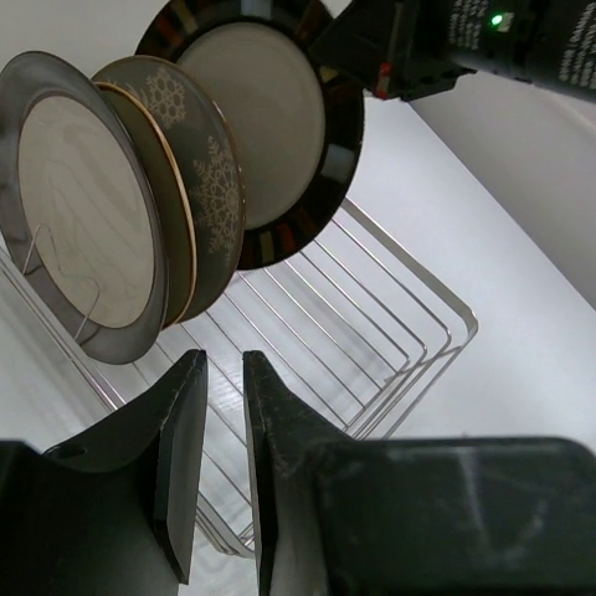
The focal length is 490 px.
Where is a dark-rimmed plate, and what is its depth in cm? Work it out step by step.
Location: (77, 214)
Endpoints: (24, 53), (127, 362)
Size in the image = √((127 - 24)² + (362 - 53)²) = 326 px
Real size ≈ 21.3 cm
Depth = focal length × real size / size in the image = 490 × 21.3 / 326 = 32.0 cm
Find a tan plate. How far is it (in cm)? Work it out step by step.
Location: (152, 143)
Endpoints: (128, 92), (189, 304)
Size in the image = √((189 - 128)² + (304 - 92)²) = 221 px
Real size ≈ 14.5 cm
Depth = focal length × real size / size in the image = 490 × 14.5 / 221 = 32.1 cm
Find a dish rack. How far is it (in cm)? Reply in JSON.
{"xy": [358, 328], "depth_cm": 53.5}
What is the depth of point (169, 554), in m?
0.084
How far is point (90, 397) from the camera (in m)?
0.406
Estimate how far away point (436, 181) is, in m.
0.762
